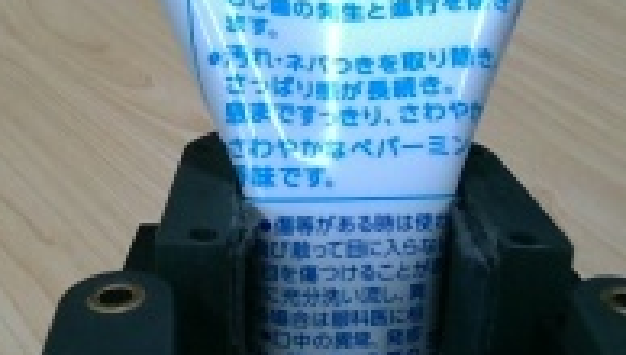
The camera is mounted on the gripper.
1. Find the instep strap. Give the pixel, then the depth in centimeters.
This photo doesn't show any instep strap.
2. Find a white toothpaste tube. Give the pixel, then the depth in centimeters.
353,85, 8.4cm
